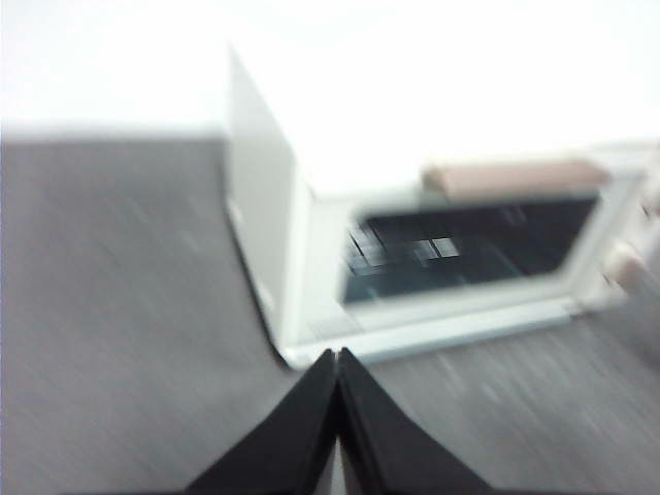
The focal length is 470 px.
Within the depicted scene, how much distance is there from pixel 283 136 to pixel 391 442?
23.2 centimetres

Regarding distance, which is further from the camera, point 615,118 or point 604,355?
point 604,355

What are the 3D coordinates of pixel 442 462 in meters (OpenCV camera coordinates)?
(0.016, 0.032, 0.070)

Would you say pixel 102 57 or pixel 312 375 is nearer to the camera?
pixel 312 375

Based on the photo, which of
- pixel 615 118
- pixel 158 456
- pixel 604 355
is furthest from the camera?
pixel 604 355

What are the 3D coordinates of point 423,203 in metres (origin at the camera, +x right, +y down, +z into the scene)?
(0.057, -0.030, 0.312)

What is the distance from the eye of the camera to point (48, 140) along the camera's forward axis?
63.7cm

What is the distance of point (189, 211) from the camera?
55.9cm

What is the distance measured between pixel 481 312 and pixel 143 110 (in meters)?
0.539

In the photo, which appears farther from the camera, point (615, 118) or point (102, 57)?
point (102, 57)

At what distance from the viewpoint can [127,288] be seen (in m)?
0.440

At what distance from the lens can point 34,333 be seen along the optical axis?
383 mm

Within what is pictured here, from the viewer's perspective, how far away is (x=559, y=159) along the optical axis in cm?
32.7

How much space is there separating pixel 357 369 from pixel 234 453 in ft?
0.119

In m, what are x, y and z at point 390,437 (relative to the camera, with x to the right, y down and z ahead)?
(0.009, 0.031, 0.077)

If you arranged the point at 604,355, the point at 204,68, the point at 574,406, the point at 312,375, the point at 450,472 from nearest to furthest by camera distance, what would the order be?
the point at 450,472, the point at 312,375, the point at 574,406, the point at 604,355, the point at 204,68

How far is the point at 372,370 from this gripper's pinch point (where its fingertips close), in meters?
0.295

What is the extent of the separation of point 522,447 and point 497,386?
57mm

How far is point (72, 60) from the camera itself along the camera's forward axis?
23.48 inches

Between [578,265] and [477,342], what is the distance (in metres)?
0.116

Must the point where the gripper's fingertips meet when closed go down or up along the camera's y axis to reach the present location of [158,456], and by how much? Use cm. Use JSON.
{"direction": "down", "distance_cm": 11.1}

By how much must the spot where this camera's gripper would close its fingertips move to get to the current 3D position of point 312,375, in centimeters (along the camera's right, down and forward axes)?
(-0.6, -0.1, -1.9)

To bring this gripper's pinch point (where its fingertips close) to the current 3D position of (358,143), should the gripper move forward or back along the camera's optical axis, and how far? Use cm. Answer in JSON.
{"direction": "forward", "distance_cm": 14.4}

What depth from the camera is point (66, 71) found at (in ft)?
1.976

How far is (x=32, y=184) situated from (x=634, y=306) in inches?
28.00

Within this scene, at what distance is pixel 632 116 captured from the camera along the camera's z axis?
1.269 feet

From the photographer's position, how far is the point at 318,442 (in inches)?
3.51
